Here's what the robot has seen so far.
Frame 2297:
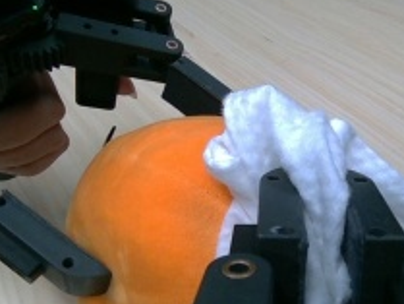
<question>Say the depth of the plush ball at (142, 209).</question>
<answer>Estimated at 11.2cm.</answer>
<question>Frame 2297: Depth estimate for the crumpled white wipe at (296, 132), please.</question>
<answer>10.5cm.</answer>
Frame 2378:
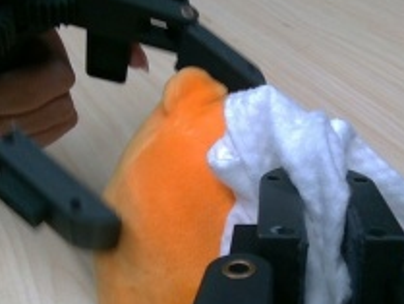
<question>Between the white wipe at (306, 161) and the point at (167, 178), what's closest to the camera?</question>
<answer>The white wipe at (306, 161) sits closer.</answer>
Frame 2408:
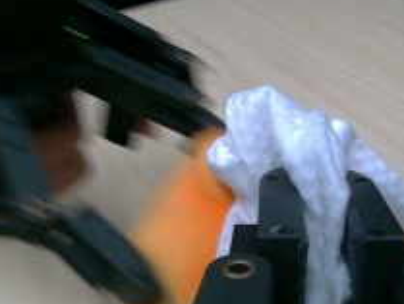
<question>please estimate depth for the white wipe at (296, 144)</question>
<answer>9.5cm, roughly.</answer>
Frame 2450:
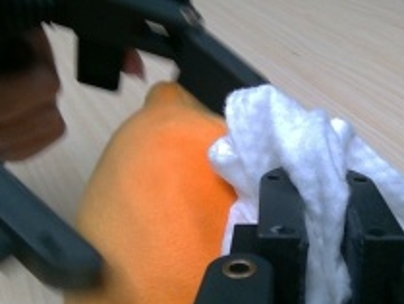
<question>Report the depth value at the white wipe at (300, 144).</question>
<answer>9.6cm or so.</answer>
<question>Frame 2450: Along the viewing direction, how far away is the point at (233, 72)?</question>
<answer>Looks like 14.6cm.</answer>
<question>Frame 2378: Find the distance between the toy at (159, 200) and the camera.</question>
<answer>Its depth is about 11.2cm.</answer>
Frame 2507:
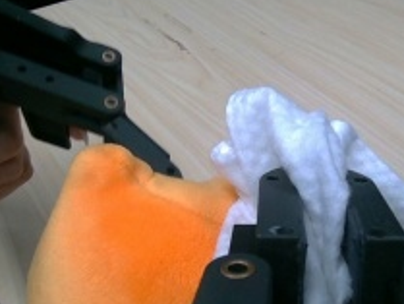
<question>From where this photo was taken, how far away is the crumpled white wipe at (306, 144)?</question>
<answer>Estimated at 9.4cm.</answer>
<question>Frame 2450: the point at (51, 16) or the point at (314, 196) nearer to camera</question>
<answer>The point at (314, 196) is closer to the camera.</answer>
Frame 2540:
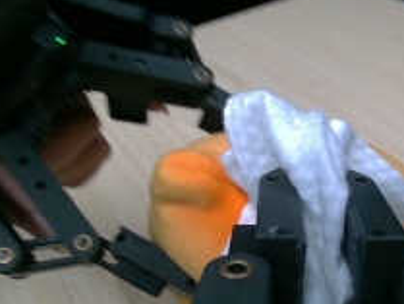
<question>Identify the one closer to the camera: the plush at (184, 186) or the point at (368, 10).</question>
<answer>The plush at (184, 186) is nearer.</answer>
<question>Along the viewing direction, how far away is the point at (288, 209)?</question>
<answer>It's roughly 8.0cm from the lens.</answer>
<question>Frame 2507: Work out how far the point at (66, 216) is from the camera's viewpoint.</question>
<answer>Estimated at 12.2cm.</answer>
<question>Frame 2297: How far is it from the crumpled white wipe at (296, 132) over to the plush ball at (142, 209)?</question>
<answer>Roughly 4.5cm.</answer>
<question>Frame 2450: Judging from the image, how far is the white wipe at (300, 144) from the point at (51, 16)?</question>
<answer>They're about 10.0cm apart.</answer>
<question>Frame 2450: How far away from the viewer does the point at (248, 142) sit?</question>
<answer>It's 10.9cm away.</answer>
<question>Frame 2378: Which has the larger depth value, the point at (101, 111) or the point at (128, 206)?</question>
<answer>The point at (101, 111) lies farther out.</answer>
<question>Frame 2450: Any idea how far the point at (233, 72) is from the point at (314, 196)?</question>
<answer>I'd say 7.0cm.</answer>
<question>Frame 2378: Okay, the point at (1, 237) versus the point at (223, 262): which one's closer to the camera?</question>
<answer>The point at (223, 262) is the nearer one.</answer>
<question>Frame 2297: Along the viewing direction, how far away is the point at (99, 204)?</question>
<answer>Roughly 12.6cm.</answer>
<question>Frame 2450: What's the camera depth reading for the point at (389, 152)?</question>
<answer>Maybe 30.0cm.</answer>
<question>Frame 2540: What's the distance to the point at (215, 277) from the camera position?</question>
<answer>Maybe 6.5cm.</answer>
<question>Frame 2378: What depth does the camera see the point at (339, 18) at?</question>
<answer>Around 41.9cm.</answer>
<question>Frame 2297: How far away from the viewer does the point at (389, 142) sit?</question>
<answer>Maybe 29.6cm.</answer>
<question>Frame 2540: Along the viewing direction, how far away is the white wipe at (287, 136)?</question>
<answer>Approximately 10.5cm.</answer>
